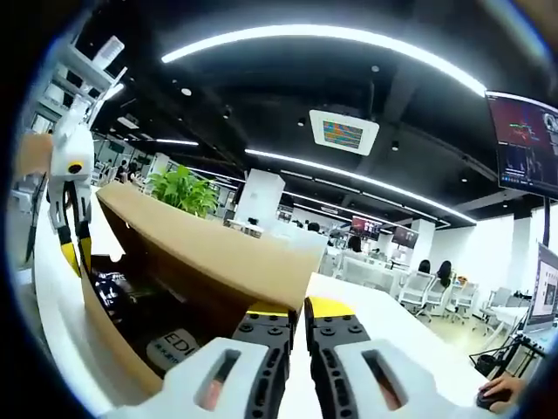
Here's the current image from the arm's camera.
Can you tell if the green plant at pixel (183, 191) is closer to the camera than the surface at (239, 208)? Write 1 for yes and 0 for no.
1
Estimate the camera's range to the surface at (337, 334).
The camera is 6.4 centimetres from the surface at (337, 334).
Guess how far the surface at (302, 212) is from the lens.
It's about 477.7 centimetres away.
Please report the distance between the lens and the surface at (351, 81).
163.3 centimetres or so.
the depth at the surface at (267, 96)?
Its depth is about 227.6 centimetres.
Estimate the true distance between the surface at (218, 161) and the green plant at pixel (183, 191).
About 450.0 centimetres, straight-line.
